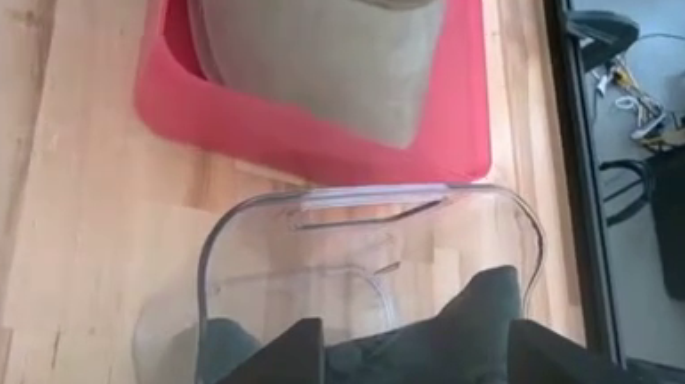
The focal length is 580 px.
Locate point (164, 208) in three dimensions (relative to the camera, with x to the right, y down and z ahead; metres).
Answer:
(-0.084, 0.009, 0.279)

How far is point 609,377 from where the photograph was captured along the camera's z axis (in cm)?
7.7

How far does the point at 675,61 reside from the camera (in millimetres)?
2807

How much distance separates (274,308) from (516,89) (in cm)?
29.9

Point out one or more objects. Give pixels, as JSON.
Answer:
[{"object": "dark grey hat", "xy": [426, 367]}, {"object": "clear bin", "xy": [372, 207]}]

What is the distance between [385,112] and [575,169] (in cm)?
27.1

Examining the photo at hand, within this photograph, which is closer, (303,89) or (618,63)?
(303,89)

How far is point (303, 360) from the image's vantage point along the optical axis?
0.272 feet

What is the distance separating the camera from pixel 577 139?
48.7 cm

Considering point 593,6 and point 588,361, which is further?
point 593,6

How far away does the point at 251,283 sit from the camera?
289mm

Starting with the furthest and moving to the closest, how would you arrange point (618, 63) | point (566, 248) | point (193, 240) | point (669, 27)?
point (669, 27), point (618, 63), point (566, 248), point (193, 240)

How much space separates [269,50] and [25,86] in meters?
0.107

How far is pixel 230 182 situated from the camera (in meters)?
0.303

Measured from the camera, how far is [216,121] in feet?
0.879

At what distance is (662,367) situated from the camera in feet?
4.271

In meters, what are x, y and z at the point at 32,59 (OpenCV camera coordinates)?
(-0.137, -0.058, 0.268)

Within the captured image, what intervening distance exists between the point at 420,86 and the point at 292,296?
12.7 cm
